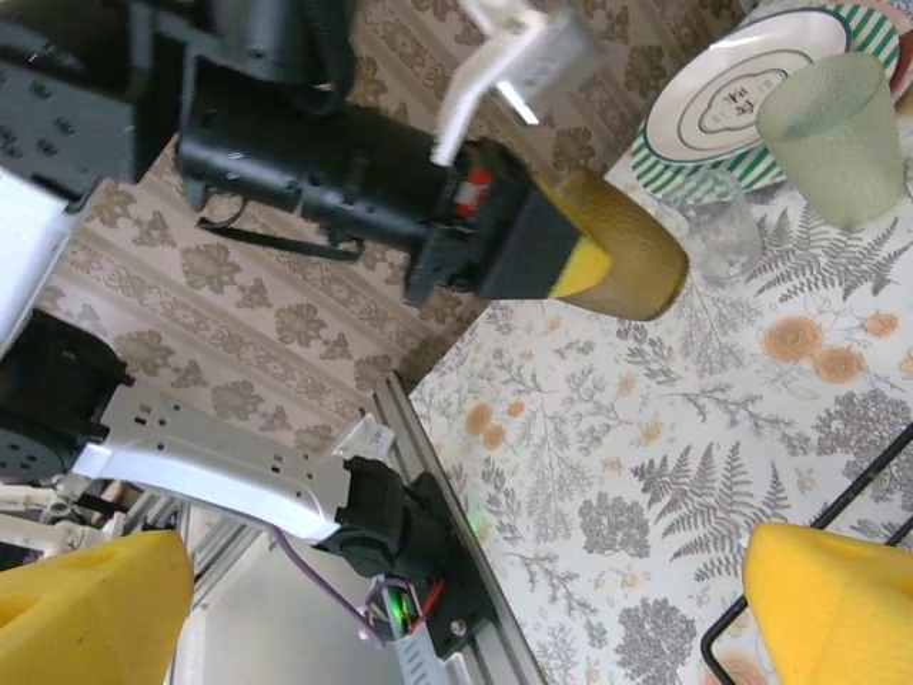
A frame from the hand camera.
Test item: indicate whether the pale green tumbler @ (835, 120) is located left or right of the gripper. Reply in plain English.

Pretty sure it's right.

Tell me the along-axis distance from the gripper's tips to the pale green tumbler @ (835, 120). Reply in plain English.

Estimated 332 mm.

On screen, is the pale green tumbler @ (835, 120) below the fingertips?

No.

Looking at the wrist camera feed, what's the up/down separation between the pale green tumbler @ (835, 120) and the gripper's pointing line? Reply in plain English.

Approximately 50 mm up.

